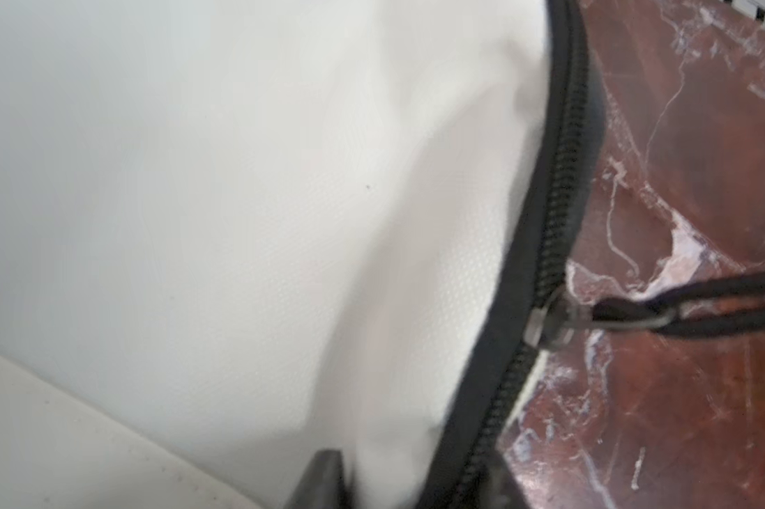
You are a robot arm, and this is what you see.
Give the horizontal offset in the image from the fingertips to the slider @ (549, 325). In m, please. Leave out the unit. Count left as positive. -0.025
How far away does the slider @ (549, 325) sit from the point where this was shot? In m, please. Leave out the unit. 0.082
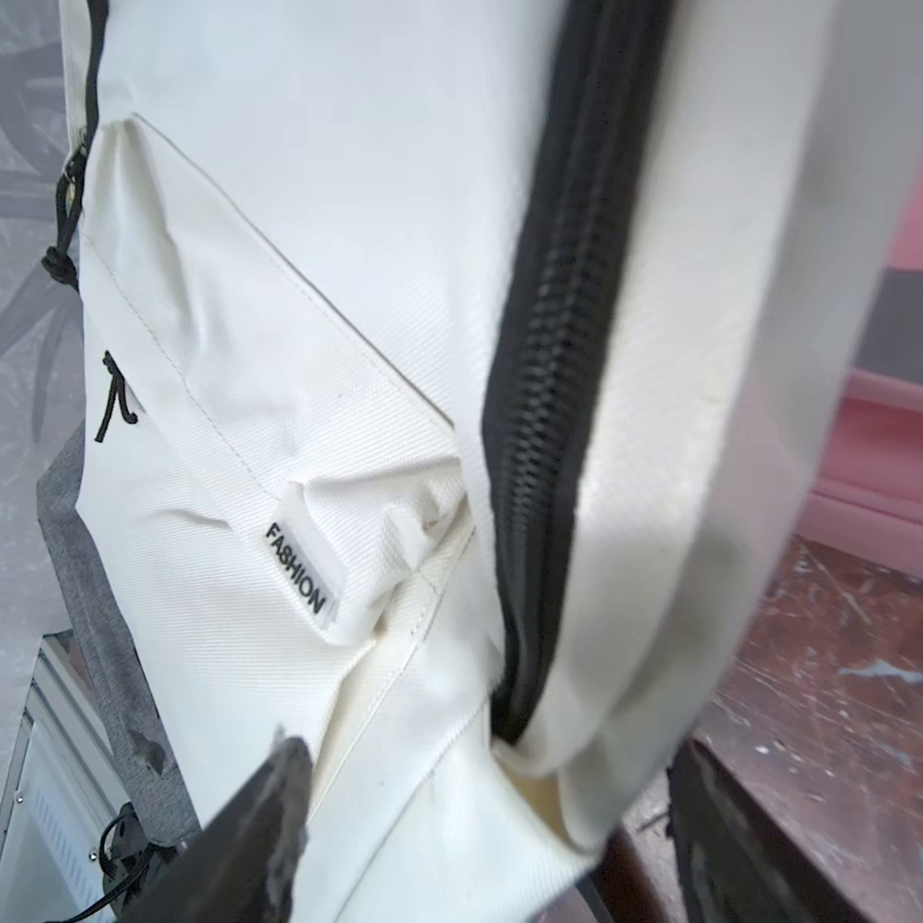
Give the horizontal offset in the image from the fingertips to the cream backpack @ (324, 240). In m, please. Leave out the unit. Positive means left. +0.043
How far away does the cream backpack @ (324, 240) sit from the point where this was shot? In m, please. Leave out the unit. 0.135
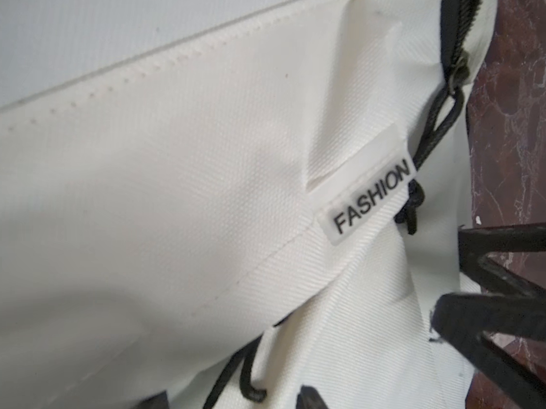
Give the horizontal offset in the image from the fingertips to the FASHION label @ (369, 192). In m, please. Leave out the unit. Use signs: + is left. -0.047
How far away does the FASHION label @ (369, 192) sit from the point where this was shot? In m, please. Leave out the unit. 0.113
